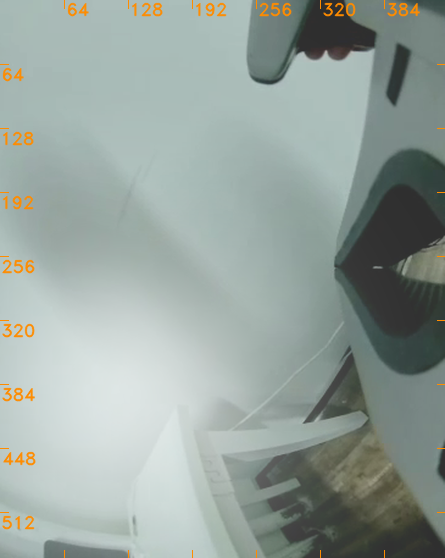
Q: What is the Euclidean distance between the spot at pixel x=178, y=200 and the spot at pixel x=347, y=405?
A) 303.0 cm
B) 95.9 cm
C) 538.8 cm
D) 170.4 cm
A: B
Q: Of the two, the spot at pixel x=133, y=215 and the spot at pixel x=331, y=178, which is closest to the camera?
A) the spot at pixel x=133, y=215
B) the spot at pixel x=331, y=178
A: A
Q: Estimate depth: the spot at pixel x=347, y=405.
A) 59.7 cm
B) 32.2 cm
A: A
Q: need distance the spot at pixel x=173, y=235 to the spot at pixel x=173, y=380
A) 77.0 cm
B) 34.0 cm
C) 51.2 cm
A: B
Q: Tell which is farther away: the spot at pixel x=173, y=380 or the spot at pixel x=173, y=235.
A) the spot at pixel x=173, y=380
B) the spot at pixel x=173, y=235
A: A
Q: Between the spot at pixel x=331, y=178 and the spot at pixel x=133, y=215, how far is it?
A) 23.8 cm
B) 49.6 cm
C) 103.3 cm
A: B
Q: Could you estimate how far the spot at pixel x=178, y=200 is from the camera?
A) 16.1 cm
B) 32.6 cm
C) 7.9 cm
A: B
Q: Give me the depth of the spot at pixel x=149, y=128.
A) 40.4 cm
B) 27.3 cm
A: B
